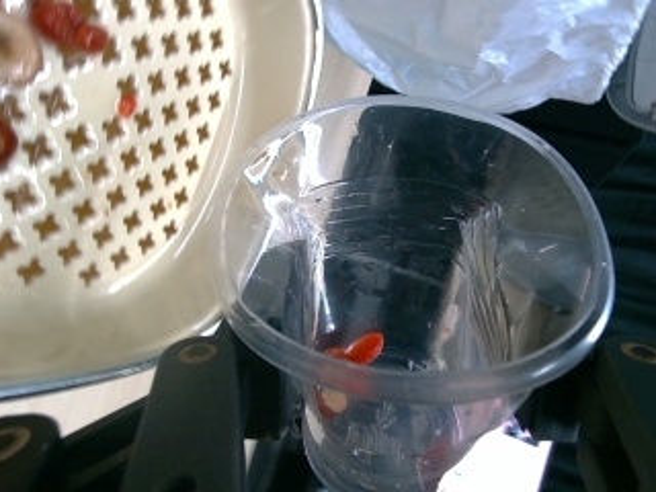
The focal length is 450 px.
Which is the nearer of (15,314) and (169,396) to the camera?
(169,396)

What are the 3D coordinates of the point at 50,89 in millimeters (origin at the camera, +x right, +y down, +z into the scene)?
(-67, -38, 112)

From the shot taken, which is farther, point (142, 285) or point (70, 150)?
point (142, 285)

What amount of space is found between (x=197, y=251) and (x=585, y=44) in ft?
0.641

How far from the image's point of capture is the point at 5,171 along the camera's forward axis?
109 millimetres

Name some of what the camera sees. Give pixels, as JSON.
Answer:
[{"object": "cup", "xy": [421, 298]}]

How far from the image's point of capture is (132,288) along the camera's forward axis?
15.6 centimetres

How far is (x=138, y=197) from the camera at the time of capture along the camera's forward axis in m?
0.149

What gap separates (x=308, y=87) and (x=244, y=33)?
29 millimetres

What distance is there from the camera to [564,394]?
75mm

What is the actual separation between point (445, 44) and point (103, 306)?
0.203 meters

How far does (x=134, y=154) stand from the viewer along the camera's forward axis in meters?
0.141

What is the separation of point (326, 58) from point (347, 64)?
0.055 m

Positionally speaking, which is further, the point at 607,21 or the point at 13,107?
the point at 607,21

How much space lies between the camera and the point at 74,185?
0.417 feet

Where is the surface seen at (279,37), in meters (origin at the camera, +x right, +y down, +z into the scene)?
(-0.017, -0.077, 0.165)

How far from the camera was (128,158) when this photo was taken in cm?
14.0

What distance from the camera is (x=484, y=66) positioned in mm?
233
